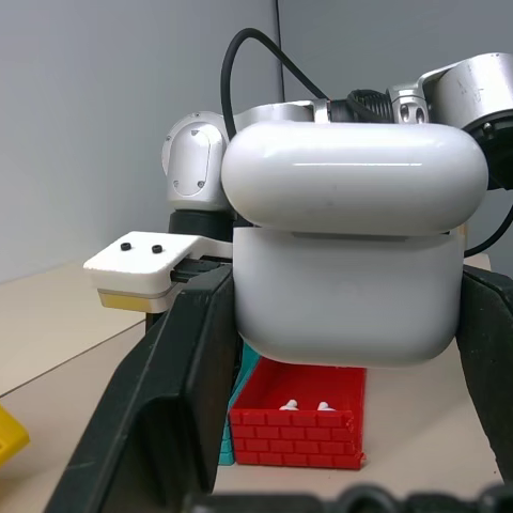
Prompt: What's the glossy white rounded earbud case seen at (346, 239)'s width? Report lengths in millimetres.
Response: 48 millimetres

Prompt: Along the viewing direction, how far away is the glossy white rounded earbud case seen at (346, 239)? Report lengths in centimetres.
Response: 8.7 centimetres

